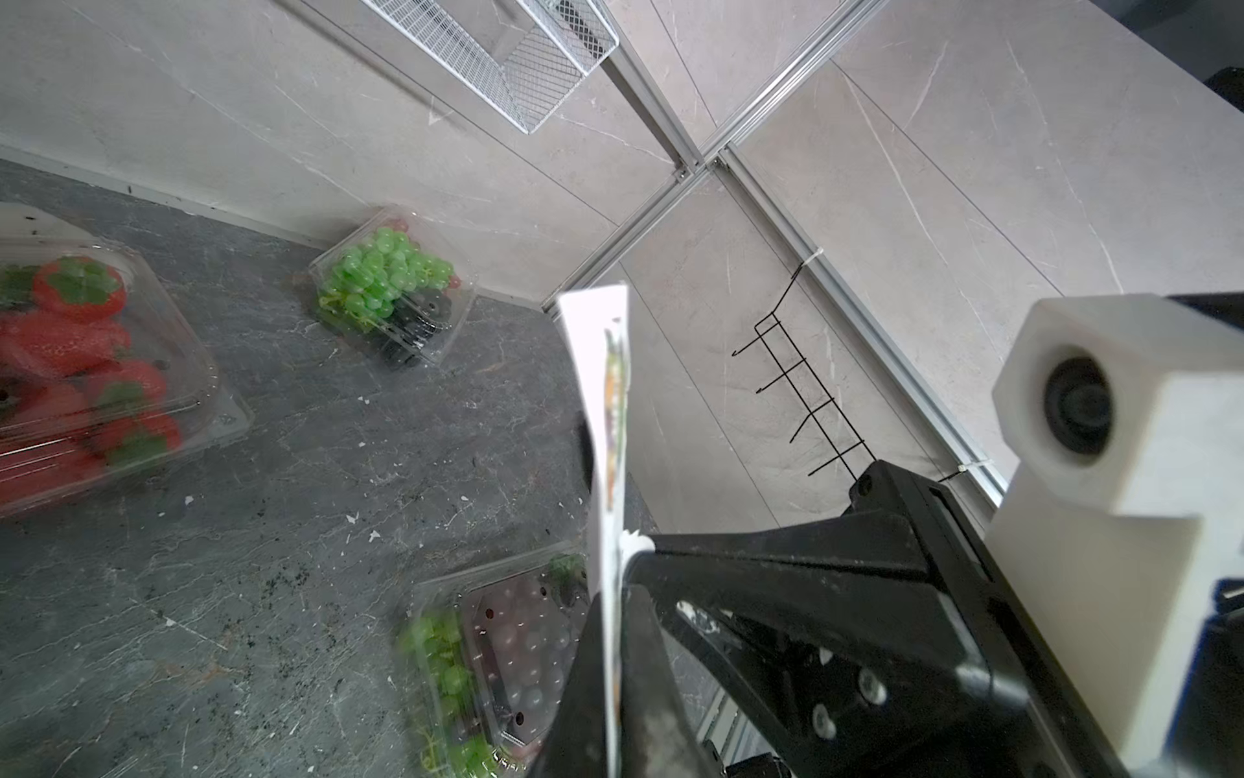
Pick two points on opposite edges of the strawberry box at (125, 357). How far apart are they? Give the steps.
Real size ≈ 15.1 cm
Opposite edges: (125, 247), (125, 473)
Apparent size = 473 − 247 = 226 px
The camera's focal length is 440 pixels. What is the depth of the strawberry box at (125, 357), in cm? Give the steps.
Distance from the camera = focal length × real size ÷ apparent size = 440 × 15.1 ÷ 226 = 29.4 cm
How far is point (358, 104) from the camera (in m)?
0.470
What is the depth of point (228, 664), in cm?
28.3
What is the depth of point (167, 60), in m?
0.369
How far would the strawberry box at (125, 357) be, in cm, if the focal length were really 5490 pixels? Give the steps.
Distance from the camera = focal length × real size ÷ apparent size = 5490 × 15.1 ÷ 226 = 366.8 cm
